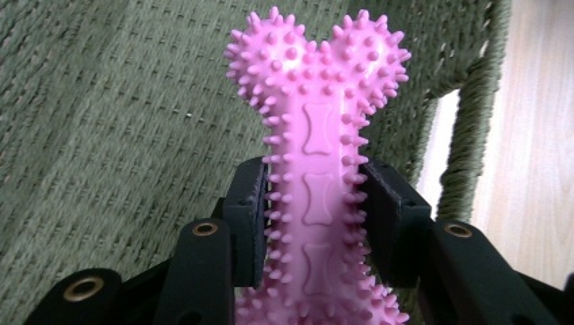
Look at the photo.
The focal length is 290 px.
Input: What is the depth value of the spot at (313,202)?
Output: ~0.073 m
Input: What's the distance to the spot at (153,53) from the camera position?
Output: ~0.225 m
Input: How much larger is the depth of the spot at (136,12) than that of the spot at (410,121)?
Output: ~0.043 m
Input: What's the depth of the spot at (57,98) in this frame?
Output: ~0.212 m
